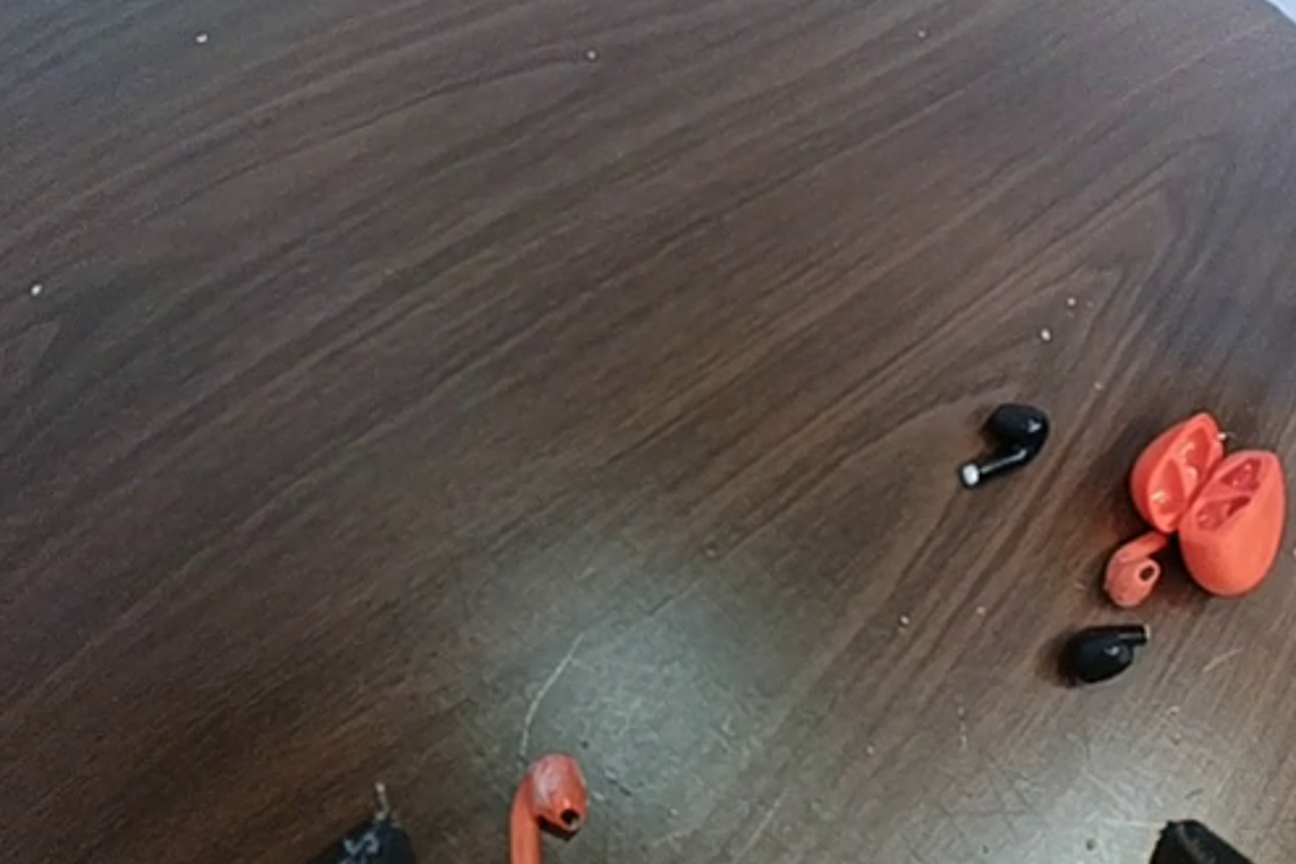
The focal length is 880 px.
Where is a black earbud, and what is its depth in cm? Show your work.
Location: (1017, 428)
Endpoints: (990, 478), (1029, 407)
Size in pixels = √((1029 − 990)² + (478 − 407)²) = 81 px
Physical size ≈ 2.4 cm
Depth = focal length × physical size ÷ size in pixels = 880 × 2.4 ÷ 81 = 26.1 cm
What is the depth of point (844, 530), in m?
0.232
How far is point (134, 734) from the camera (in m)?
0.159
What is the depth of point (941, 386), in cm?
26.4
